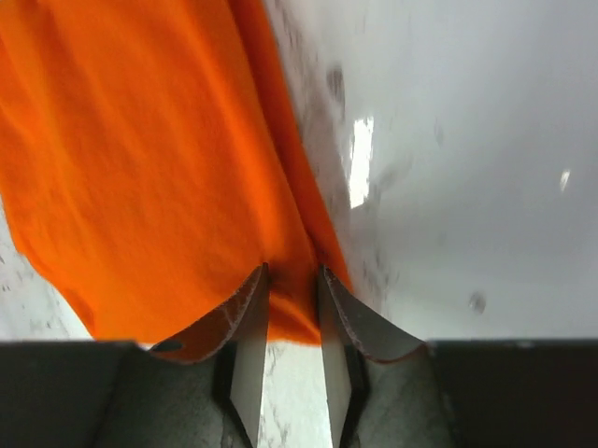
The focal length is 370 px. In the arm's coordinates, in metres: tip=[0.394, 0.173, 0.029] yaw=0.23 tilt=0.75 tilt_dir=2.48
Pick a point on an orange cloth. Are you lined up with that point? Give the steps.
Orange cloth: at (156, 177)
Going straight down, the gripper lands at: (295, 274)
Error right in the image ≈ -0.076 m
Error up in the image ≈ 0.033 m
Image right, in the arm's axes = (cos(yaw), sin(yaw)) = (cos(0.23), sin(0.23)) = (0.974, 0.228)
Image up, in the arm's axes = (-sin(yaw), cos(yaw)) = (-0.228, 0.974)
Move = error right × image right + error up × image up = -0.076 × (0.974, 0.228) + 0.033 × (-0.228, 0.974) = (-0.082, 0.015) m
Target = tip + move = (0.394, 0.173) + (-0.082, 0.015) = (0.312, 0.188) m
Length of the move = √((-0.082)² + 0.015²) = 0.083 m
Lined up (within 0.02 m)? 0.083 ≥ 0.02, so no
